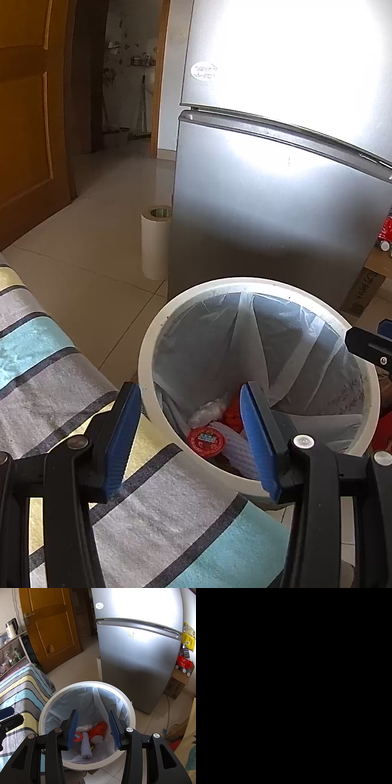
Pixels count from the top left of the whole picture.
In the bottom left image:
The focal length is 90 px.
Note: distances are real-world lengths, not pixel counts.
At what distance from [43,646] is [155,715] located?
150.2 cm

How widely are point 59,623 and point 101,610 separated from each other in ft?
3.31

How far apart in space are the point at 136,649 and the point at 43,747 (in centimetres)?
49.1

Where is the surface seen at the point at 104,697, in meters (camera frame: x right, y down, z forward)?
(0.020, 0.037, 0.291)

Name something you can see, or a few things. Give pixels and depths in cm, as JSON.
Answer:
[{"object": "bin", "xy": [51, 707], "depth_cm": 24.5}]

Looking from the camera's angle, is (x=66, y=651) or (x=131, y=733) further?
(x=66, y=651)

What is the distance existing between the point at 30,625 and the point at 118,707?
1.31 meters

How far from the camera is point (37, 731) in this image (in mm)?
172

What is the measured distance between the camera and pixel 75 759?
16.8 cm

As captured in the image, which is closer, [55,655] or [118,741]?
[118,741]

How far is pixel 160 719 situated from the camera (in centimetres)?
59.6

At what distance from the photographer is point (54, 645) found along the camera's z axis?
1.17m

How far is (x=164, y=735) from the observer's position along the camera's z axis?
0.49m

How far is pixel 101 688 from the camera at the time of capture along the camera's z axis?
10.98 inches

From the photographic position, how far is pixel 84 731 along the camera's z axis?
322 millimetres

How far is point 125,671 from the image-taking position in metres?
0.56

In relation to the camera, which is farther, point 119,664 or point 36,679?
point 119,664

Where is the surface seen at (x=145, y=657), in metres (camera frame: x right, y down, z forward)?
(0.239, -0.142, 0.405)
